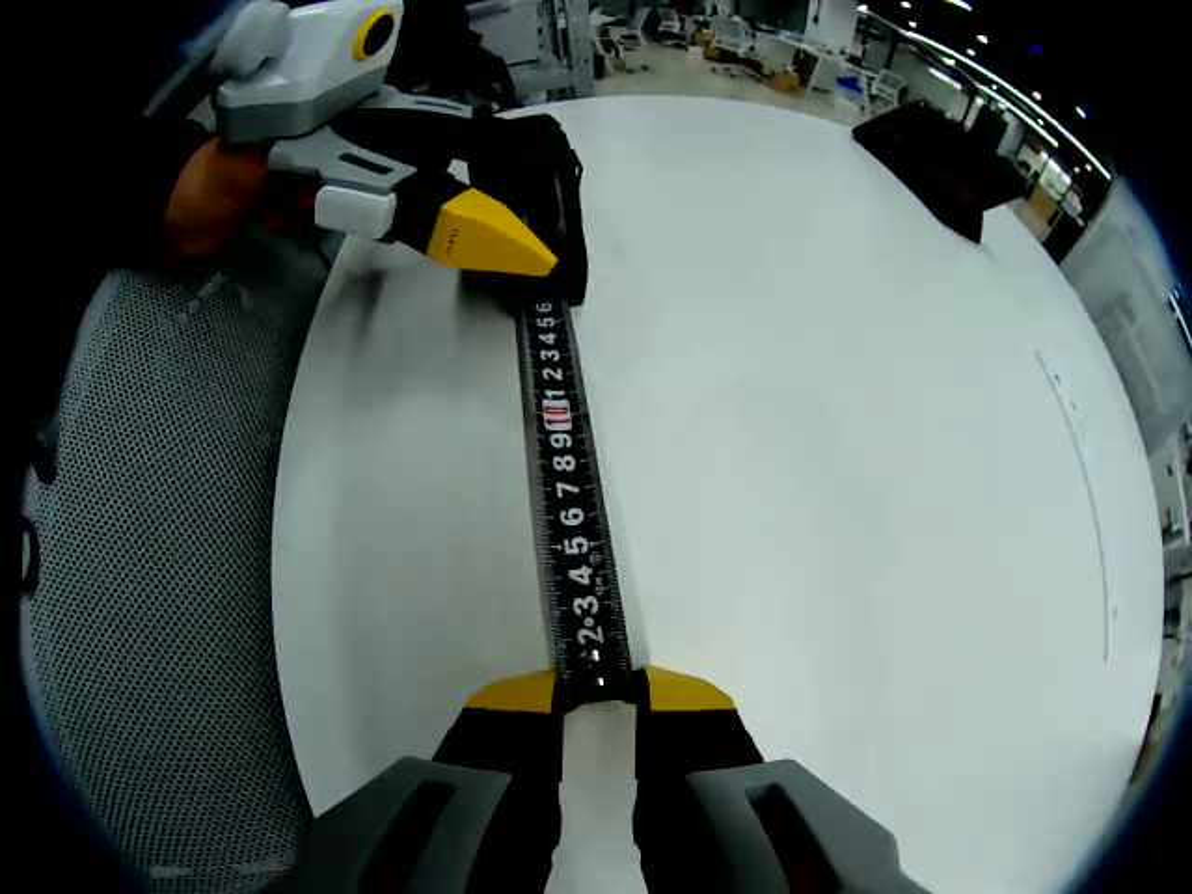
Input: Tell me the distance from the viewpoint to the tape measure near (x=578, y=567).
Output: That's 0.119 metres.
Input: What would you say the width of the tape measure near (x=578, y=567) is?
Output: Around 0.023 metres across.
